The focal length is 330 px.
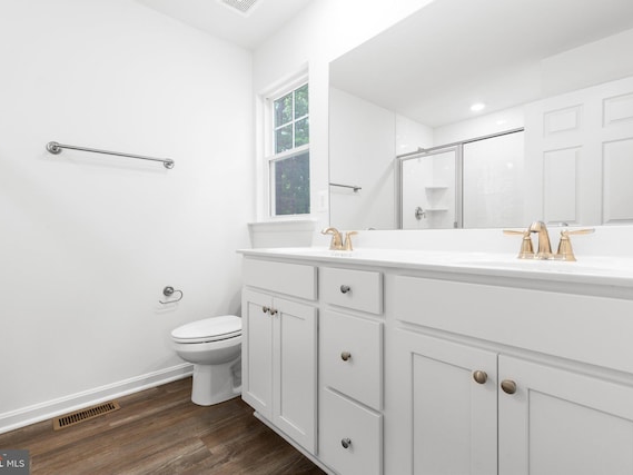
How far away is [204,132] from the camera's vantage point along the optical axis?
7.53 ft

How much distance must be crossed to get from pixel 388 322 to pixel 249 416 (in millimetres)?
1135

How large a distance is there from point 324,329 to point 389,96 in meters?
1.16

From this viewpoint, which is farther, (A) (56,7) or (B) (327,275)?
(A) (56,7)

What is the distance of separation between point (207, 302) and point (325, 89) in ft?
5.34

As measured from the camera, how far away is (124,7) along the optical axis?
1.95 meters

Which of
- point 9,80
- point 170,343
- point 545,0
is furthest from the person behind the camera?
point 170,343

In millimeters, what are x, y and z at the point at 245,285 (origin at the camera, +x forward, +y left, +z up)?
(1677, 367, -247)

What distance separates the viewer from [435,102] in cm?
148

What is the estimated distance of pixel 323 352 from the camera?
4.08ft

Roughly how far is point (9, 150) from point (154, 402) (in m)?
1.54

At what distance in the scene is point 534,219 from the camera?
1219 millimetres

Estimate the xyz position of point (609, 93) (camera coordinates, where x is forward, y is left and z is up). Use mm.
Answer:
(1067, -929, 456)

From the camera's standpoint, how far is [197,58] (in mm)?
2263

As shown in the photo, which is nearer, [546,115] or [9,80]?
[546,115]

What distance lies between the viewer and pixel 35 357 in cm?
168

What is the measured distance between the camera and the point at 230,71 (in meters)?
2.44

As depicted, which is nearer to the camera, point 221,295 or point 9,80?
point 9,80

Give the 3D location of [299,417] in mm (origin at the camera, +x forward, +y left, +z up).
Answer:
(1327, 68, -731)

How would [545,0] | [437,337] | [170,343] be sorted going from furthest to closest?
1. [170,343]
2. [545,0]
3. [437,337]

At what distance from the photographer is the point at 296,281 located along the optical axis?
1.35 m

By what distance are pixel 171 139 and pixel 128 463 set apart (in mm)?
1794

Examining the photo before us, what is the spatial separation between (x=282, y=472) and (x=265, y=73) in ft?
8.05
